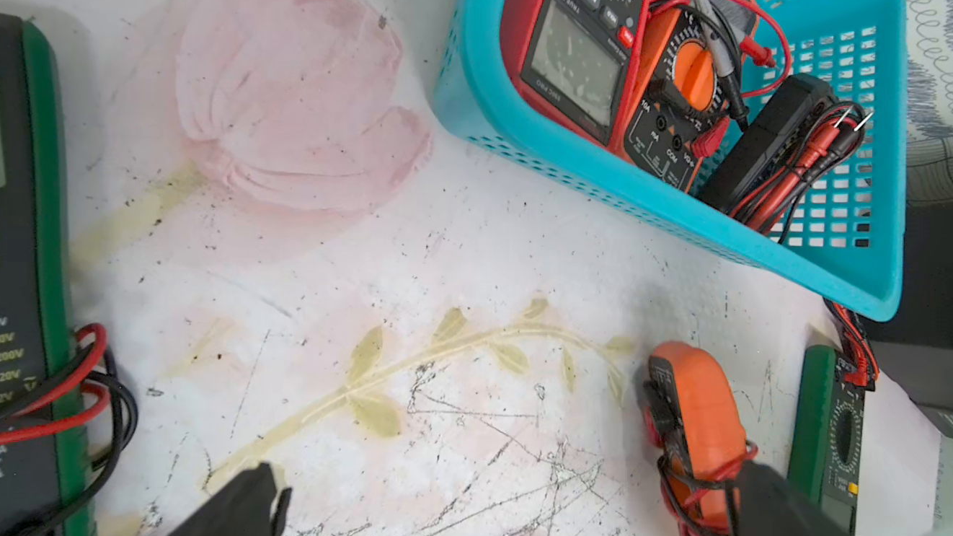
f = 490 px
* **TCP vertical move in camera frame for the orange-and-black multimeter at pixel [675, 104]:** Up
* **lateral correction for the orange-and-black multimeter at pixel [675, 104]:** Right by 0.103 meters
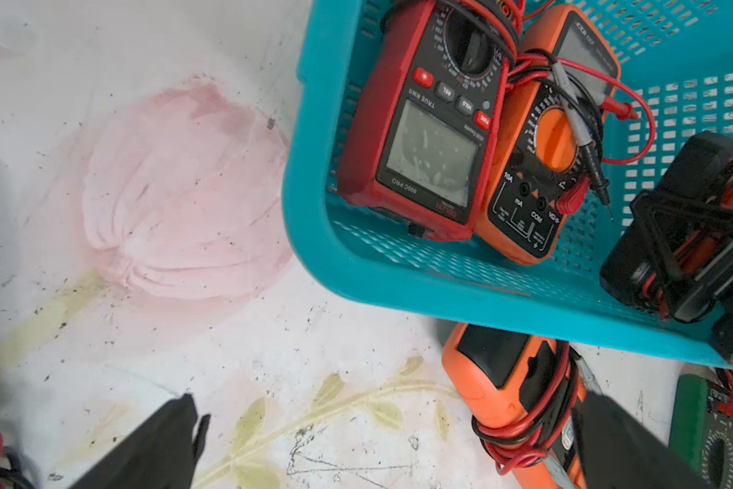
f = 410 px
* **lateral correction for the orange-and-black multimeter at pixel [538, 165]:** Right by 0.100 meters
